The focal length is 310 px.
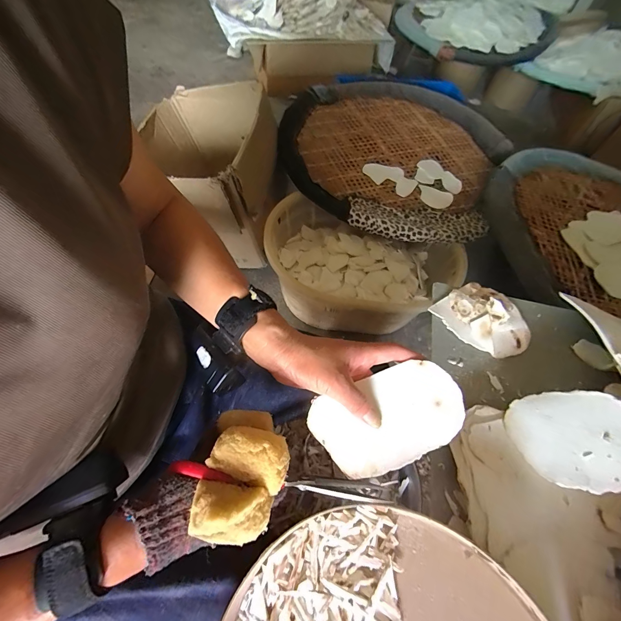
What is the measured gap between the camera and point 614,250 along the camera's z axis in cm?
91.1

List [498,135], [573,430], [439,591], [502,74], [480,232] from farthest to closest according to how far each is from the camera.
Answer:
1. [502,74]
2. [498,135]
3. [480,232]
4. [573,430]
5. [439,591]

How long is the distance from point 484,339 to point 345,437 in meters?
0.284

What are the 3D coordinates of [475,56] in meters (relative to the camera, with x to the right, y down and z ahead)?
(0.902, -1.391, 1.715)

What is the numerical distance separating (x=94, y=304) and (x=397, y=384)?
255 mm

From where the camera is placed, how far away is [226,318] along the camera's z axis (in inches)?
11.23

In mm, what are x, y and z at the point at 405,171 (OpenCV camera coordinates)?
(331, -484, 1091)

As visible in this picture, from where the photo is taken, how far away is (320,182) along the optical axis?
3.405ft

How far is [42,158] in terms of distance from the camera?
0.500 ft

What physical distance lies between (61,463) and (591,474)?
1.566 ft

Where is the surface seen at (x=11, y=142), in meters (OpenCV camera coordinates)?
(-0.136, -0.076, 0.142)

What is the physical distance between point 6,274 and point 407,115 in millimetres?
1499

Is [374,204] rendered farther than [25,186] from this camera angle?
Yes

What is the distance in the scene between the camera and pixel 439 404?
0.297m

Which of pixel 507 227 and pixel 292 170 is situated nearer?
pixel 507 227

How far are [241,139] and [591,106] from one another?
175.8 centimetres

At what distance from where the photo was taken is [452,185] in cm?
107.3

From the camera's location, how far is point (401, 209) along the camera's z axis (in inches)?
38.66

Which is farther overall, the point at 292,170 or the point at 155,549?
the point at 292,170

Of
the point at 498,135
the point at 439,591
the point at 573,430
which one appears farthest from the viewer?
the point at 498,135

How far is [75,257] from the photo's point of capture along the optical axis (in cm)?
16.6

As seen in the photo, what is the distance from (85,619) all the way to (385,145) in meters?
1.350

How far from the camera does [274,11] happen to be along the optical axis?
1.725m
